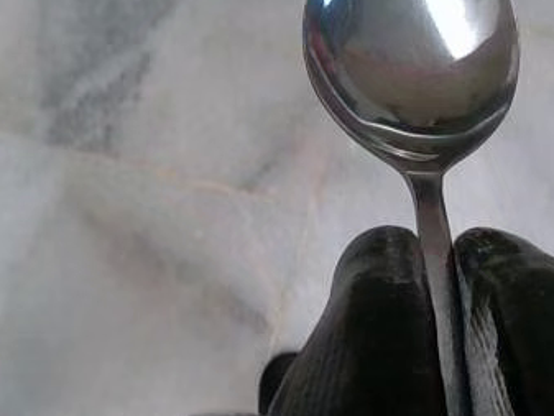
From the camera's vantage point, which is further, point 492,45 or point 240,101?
point 240,101

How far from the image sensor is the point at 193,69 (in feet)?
2.34

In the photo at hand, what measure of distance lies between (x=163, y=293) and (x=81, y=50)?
27.3 centimetres

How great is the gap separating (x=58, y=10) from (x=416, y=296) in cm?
75.0

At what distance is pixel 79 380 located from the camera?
0.67m

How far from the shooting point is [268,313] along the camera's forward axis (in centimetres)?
65.7

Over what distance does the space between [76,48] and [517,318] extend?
28.78 inches

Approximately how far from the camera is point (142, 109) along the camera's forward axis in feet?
2.34

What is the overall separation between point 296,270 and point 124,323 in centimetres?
18.2

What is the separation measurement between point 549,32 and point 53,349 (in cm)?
60.1

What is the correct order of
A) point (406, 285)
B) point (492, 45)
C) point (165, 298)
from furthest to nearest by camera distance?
1. point (165, 298)
2. point (492, 45)
3. point (406, 285)

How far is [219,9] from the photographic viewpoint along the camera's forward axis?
72.3cm

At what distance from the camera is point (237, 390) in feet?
2.12

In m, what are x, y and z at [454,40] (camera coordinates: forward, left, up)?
(0.113, -0.030, 0.028)

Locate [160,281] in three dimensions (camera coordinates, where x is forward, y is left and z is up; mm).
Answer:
(676, 117, -75)

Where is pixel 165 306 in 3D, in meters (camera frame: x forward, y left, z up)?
(0.671, 0.112, -0.100)

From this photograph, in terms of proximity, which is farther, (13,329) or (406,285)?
(13,329)

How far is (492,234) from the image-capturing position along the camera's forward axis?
85mm

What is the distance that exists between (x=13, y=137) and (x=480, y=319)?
723mm

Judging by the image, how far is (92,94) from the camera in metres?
0.72

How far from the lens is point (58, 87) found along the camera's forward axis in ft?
2.39

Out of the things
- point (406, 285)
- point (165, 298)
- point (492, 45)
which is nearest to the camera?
point (406, 285)
